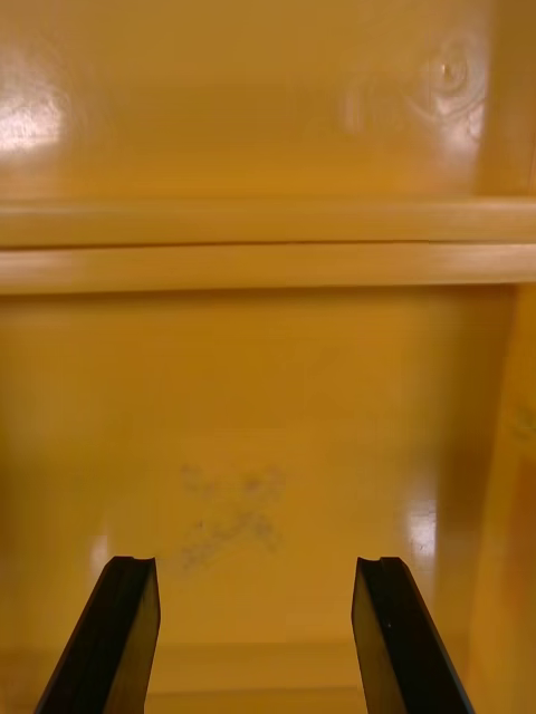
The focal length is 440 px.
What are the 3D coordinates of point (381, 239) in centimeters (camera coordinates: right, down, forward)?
(4.3, -4.1, 15.5)

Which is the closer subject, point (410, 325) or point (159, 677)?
point (410, 325)

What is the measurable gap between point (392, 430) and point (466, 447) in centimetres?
4.5

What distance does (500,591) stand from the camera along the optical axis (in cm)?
25.6

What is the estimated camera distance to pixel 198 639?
0.274 metres

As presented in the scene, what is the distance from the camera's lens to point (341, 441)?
9.58 inches

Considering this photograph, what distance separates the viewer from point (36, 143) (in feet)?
0.650

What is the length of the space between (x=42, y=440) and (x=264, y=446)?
0.391 feet

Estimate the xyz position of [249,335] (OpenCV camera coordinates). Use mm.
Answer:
(-5, -11, 226)

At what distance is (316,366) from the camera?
232 mm

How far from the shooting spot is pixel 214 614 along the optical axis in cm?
27.0

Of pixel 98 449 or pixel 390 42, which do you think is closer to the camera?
pixel 390 42

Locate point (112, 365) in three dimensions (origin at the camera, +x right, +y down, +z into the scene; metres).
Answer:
(-0.075, 0.005, 0.227)

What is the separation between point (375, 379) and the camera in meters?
0.235

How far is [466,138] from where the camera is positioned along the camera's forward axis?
20.6 centimetres

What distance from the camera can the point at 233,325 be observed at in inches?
8.82

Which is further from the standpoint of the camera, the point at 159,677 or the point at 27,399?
the point at 159,677

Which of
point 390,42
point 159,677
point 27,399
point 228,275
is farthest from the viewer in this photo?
point 159,677

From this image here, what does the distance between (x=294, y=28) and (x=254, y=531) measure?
25.5 cm

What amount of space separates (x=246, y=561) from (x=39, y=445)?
13.5cm

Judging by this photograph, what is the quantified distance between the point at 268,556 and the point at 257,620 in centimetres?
4.8

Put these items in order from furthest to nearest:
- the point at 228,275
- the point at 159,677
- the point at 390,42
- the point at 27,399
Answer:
1. the point at 159,677
2. the point at 27,399
3. the point at 390,42
4. the point at 228,275
